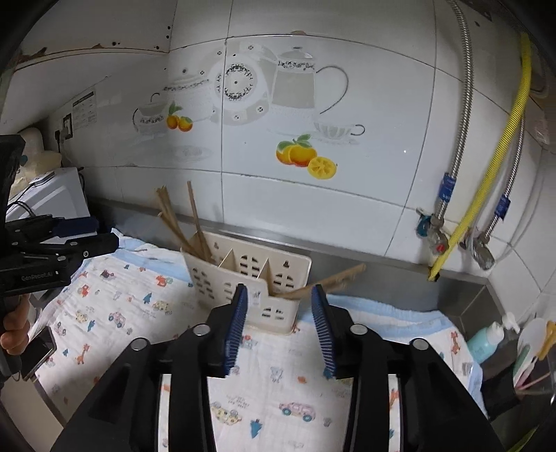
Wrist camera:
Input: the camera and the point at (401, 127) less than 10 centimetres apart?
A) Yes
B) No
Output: B) No
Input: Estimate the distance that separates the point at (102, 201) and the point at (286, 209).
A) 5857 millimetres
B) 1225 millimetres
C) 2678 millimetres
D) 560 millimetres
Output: D) 560 millimetres
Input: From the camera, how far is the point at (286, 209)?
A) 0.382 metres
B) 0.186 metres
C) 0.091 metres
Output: A) 0.382 metres
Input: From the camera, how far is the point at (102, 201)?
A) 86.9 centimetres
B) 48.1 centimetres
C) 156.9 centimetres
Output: B) 48.1 centimetres
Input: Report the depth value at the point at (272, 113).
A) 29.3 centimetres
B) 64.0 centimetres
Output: A) 29.3 centimetres
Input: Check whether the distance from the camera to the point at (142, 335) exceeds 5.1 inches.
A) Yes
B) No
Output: A) Yes
